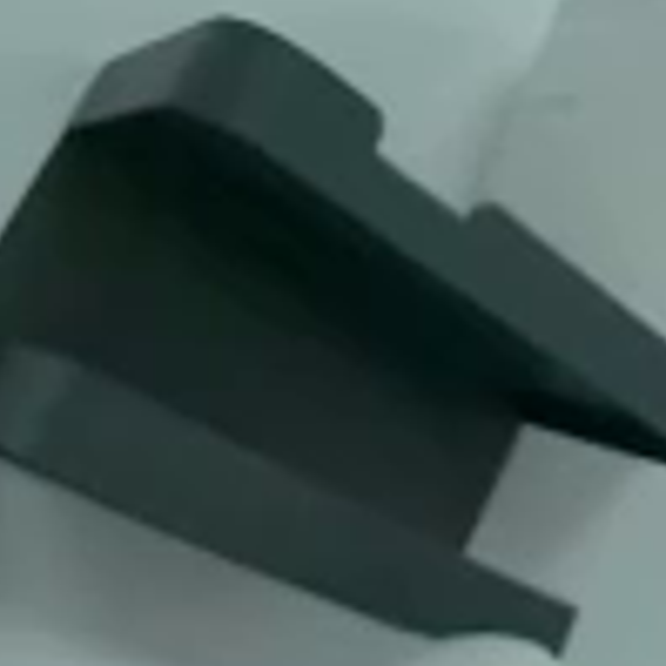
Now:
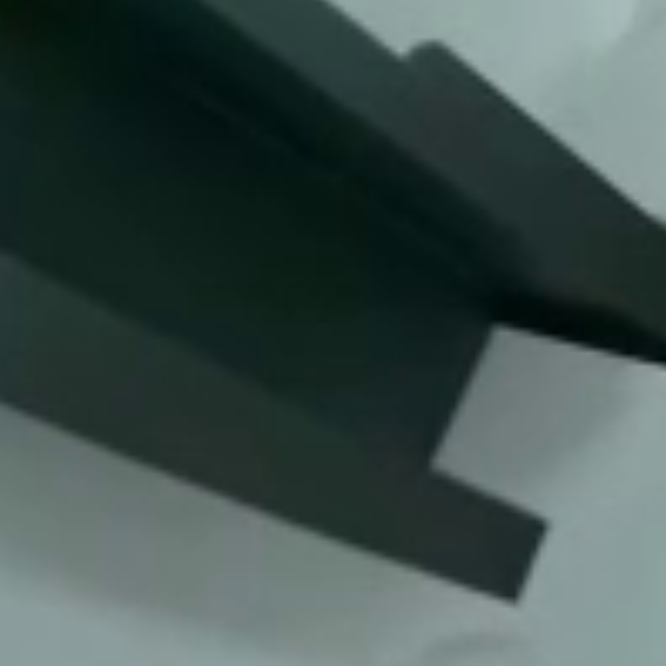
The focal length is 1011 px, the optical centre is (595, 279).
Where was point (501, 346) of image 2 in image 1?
[527, 443]
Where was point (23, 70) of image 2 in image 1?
[110, 204]
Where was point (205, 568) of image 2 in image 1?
[260, 647]
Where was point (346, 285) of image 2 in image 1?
[390, 391]
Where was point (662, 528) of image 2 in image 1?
out of view
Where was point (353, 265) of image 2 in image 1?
[396, 373]
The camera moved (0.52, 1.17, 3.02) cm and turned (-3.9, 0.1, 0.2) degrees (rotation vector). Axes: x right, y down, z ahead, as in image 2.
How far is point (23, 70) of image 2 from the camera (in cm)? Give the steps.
In image 1: (110, 204)
Lens distortion: too large to triangulate
Estimated depth ≈ 20.2 cm
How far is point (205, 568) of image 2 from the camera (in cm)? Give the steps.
In image 1: (260, 647)
Lens distortion: too large to triangulate
Estimated depth ≈ 24.6 cm
